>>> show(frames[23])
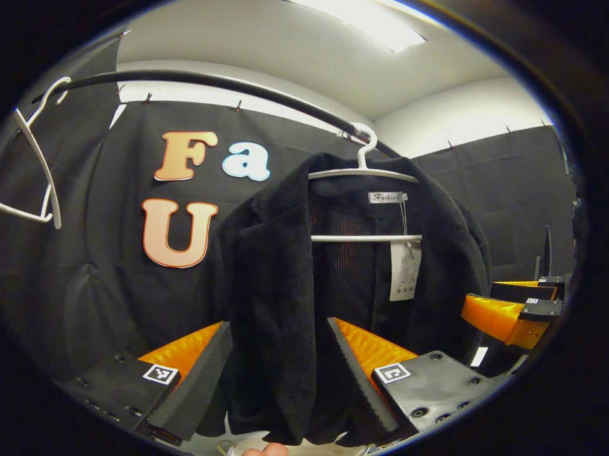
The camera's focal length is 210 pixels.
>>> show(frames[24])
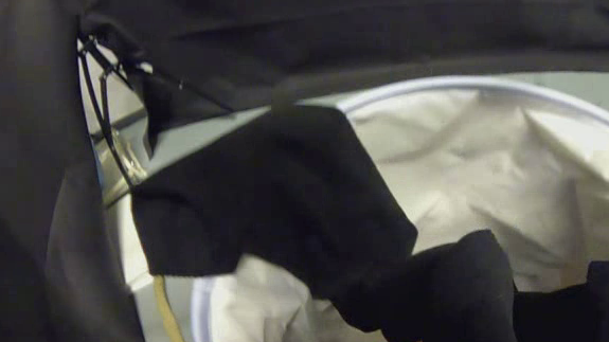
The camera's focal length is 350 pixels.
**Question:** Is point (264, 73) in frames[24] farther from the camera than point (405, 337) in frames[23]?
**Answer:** Yes

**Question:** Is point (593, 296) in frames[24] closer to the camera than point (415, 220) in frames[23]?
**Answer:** Yes

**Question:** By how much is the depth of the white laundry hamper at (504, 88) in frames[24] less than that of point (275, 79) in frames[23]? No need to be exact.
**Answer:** 52 inches

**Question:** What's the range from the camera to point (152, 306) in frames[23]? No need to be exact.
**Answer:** 23 inches

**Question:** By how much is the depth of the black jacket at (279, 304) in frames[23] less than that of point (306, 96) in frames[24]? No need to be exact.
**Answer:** 28 inches

